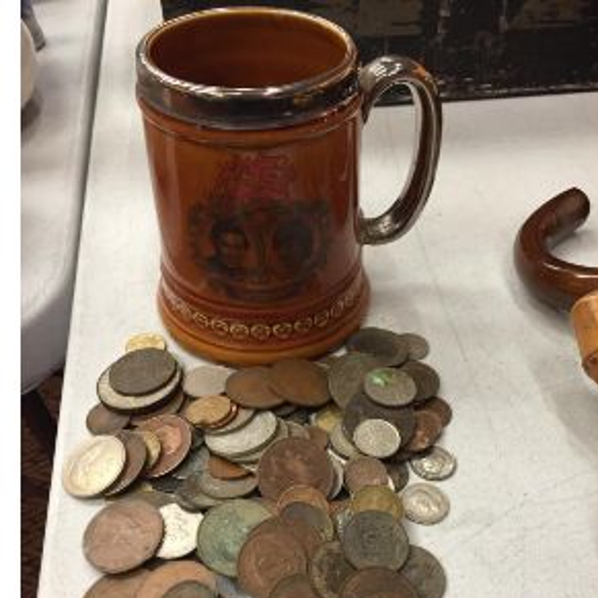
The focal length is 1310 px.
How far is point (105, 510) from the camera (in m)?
0.496
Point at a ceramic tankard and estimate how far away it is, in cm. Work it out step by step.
Position in the image: (268, 177)
Edge pixels: (268, 9), (268, 358)
Apparent size = 358 - 9 = 349 px
Actual size ~ 13.9 cm
Depth = focal length * actual size / apparent size = 1310 * 13.9 / 349 = 52.2 cm
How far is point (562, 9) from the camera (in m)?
0.710
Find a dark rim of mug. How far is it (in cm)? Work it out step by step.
Position in the image: (247, 97)
Edge pixels: (138, 85), (356, 83)
Apparent size = sqrt((356 - 138)**2 + (85 - 83)**2) = 218 px
Actual size ~ 8.0 cm
Depth = focal length * actual size / apparent size = 1310 * 8.0 / 218 = 48.1 cm
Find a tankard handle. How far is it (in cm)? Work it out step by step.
Position in the image: (424, 142)
Edge pixels: (395, 239), (407, 58)
Apparent size = sqrt((407 - 395)**2 + (239 - 58)**2) = 181 px
Actual size ~ 7.5 cm
Depth = focal length * actual size / apparent size = 1310 * 7.5 / 181 = 54.3 cm
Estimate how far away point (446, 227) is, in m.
0.650
